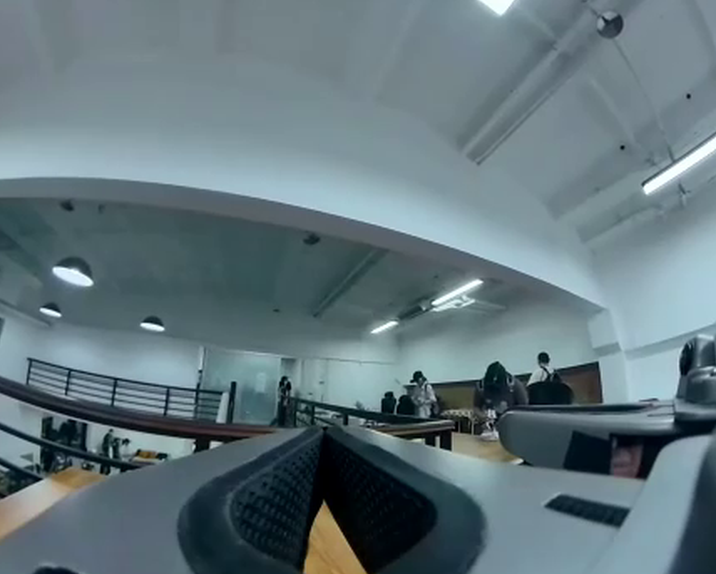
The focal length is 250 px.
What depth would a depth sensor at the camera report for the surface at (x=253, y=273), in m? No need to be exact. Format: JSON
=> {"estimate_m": 4.7}
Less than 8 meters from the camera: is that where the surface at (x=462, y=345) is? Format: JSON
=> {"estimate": true}
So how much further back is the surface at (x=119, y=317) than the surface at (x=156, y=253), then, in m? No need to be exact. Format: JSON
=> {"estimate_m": 0.8}
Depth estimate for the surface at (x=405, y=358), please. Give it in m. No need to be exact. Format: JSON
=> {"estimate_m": 7.4}
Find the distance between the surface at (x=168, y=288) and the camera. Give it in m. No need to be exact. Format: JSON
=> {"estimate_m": 4.8}
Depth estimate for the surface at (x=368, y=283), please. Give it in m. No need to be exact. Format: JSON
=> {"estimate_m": 5.3}
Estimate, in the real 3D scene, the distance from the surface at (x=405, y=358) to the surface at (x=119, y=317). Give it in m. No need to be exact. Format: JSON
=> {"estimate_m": 7.9}
